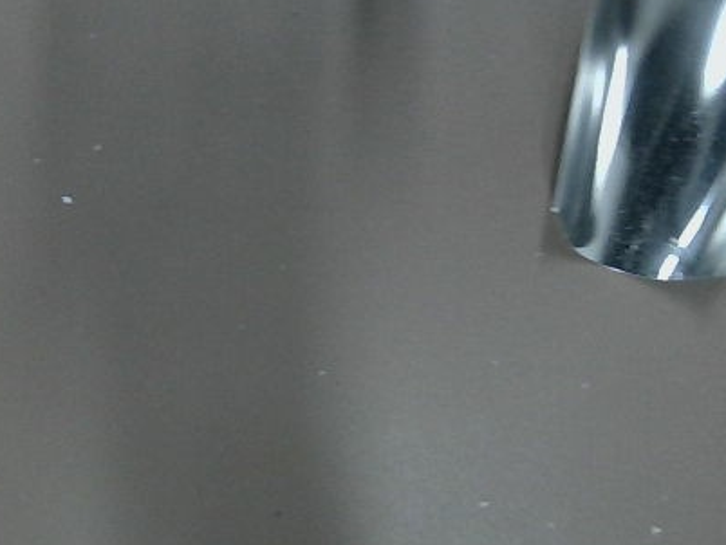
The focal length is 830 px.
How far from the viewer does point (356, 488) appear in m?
0.327

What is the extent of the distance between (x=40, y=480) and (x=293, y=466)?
3.88 inches

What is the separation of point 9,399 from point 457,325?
175 millimetres

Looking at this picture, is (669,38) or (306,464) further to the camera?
(306,464)

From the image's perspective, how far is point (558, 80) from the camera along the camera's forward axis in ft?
1.016

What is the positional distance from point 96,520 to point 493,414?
159 mm

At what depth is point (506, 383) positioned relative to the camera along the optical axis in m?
0.321

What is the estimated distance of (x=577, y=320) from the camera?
12.51 inches

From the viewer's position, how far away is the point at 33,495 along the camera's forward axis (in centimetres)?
33.2

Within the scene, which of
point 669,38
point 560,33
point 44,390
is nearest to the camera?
point 669,38

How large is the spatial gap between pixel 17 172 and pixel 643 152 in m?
0.234

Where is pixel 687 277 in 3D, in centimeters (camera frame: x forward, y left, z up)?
(29.8, -11.6, -0.2)

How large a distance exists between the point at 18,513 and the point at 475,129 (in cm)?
23.1

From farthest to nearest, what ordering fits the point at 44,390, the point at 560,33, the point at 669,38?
the point at 44,390 → the point at 560,33 → the point at 669,38

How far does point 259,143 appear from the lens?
1.039ft

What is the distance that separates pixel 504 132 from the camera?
1.025 feet

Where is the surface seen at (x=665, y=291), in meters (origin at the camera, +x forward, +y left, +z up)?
(0.315, -0.115, -0.007)

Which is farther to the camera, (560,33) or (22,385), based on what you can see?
(22,385)

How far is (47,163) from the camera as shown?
1.053ft

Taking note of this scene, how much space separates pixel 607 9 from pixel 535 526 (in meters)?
0.193

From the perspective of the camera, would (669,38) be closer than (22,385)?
Yes

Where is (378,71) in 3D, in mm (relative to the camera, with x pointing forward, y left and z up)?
(312, -6, 76)

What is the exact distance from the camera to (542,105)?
31.1cm
